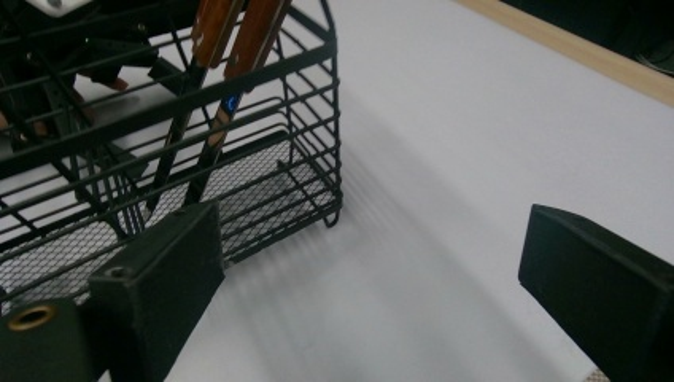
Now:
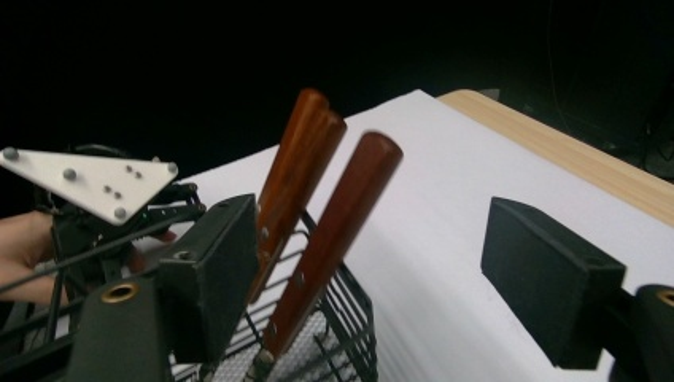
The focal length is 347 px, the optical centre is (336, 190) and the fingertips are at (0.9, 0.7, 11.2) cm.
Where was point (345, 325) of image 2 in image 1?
[309, 145]
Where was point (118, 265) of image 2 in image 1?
[63, 95]
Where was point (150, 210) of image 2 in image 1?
[92, 38]
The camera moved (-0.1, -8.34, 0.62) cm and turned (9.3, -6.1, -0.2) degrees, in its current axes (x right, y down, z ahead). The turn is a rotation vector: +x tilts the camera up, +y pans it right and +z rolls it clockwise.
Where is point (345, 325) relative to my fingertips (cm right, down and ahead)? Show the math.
Same point in image 1: (309, 145)
Lens distortion: small
Without the rotation = (309, 145) rotated by (-9.3, 6.1, 0.2) degrees = (346, 202)
Parallax in y = 202 − 325 = -123 px
Pixels from centre = 202 − 190 = 12 px
Depth = (focal length × move down − pixels from centre × move ahead) / parallax = (347 × (-8.34) − 12 × 0.62) / (-123) = (-2893.98 − 7.44) / (-123) = -2901.42 / (-123) = 23.6 cm
Right of the camera = (x − centre x) × depth / focal length = (345 − 336) × 23.6 / 347 = 0.6 cm
Down from the camera = (y − centre y) × depth / focal length = (325 − 190) × 23.6 / 347 = 9.2 cm
Offset = (right, down, depth) − fingertips = (0.6, 9.2, 23.6) − (0.9, 0.7, 11.2) = (-0.3, 8.5, 12.4) cm
Between the fingers? no
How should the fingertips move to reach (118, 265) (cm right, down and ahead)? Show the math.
Same point in image 1: (63, 95)
Lens distortion: small
Without the rotation = (63, 95) rotated by (-9.3, 6.1, 0.2) degrees = (125, 157)
Parallax in y = 157 − 265 = -108 px
Pixels from centre = 157 − 190 = -33 px
Depth = (focal length × move down − pixels from centre × move ahead) / parallax = (347 × (-8.34) − (-33) × 0.62) / (-108) = (-2893.98 − (-20.46)) / (-108) = -2873.52 / (-108) = 26.6 cm
Right of the camera ≈ -16.9 cm
Down from the camera ≈ 5.8 cm
Offset = (right, down, depth) − fingertips = (-16.9, 5.8, 26.6) − (0.9, 0.7, 11.2) = (-17.8, 5.1, 15.4) cm
Between the fingers? no
